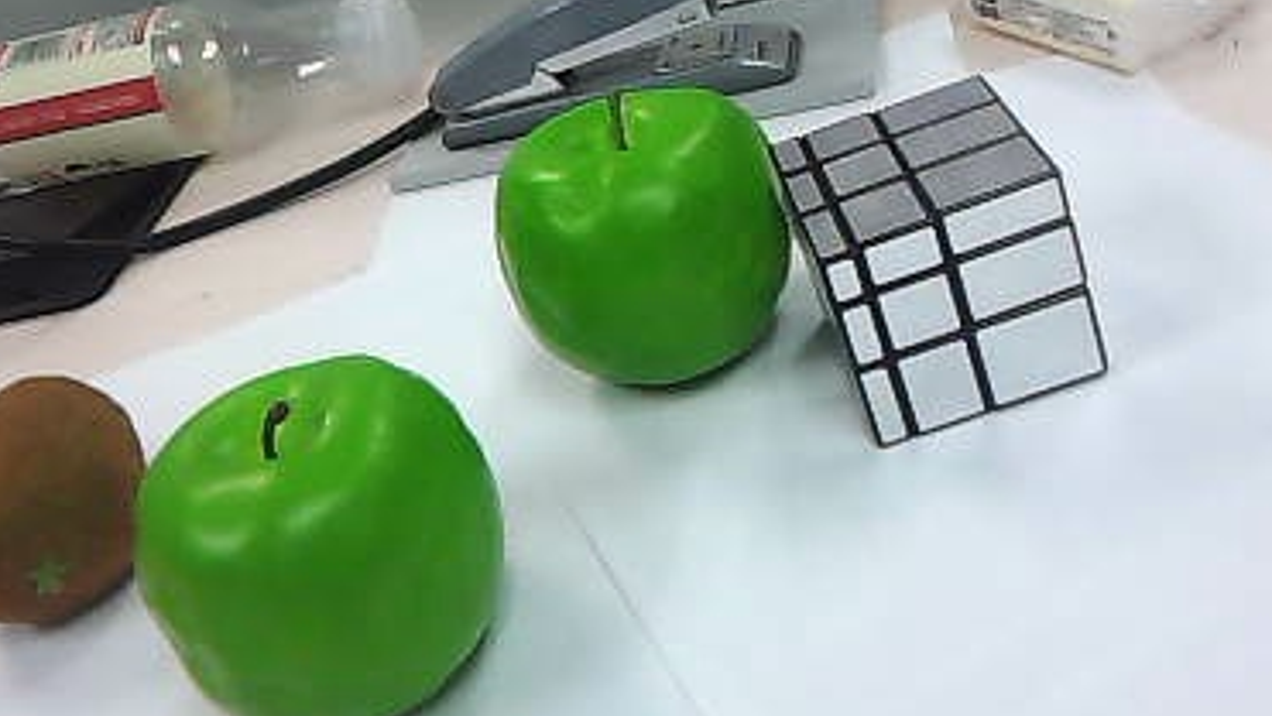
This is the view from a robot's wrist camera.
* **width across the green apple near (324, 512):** 75 mm
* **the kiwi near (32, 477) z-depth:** 409 mm
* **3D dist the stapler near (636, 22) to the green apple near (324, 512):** 268 mm
